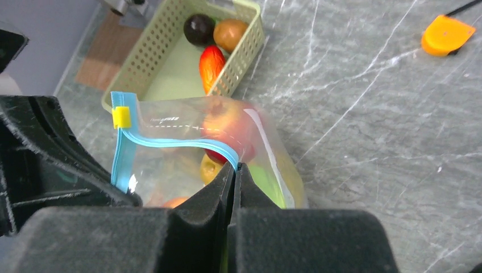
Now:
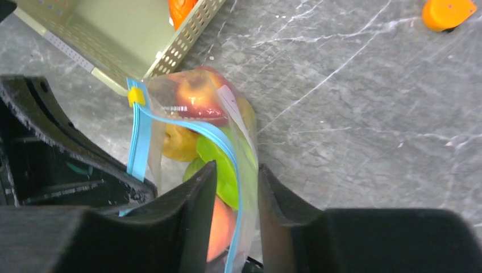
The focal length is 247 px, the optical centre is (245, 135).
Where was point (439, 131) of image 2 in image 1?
[480, 149]
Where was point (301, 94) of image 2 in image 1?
[321, 134]
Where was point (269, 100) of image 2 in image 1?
[292, 144]
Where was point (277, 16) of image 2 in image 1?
[289, 75]
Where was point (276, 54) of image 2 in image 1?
[292, 104]
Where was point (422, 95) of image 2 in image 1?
[447, 116]
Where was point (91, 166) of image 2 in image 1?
moved
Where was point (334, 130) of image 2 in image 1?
[360, 163]
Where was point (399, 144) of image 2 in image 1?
[437, 168]
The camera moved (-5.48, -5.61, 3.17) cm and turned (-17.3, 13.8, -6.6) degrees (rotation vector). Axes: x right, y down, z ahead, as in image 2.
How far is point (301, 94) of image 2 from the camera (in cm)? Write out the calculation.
Same point in image 1: (321, 134)
Lens distortion: small
With the camera's turn undone = (321, 134) rotated by (17.3, -13.8, 6.6) degrees = (265, 64)
Parallax in x = 265 - 301 = -36 px
Pixels from centre = 265 - 245 = 20 px
Depth = (focal length * move right - pixels from centre * move ahead) / parallax = (247 * (-5.48) - 20 * 3.17) / (-36) = (-1353.56 - 63.4) / (-36) = -1416.96 / (-36) = 39.4 cm
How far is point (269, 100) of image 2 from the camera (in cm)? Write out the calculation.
Same point in image 1: (292, 144)
Lens distortion: small
With the camera's turn undone = (292, 144) rotated by (17.3, -13.8, 6.6) degrees = (235, 70)
Parallax in x = 235 - 269 = -34 px
Pixels from centre = 235 - 245 = -10 px
Depth = (focal length * move right - pixels from centre * move ahead) / parallax = (247 * (-5.48) - (-10) * 3.17) / (-34) = (-1353.56 - (-31.7)) / (-34) = -1321.86 / (-34) = 38.9 cm
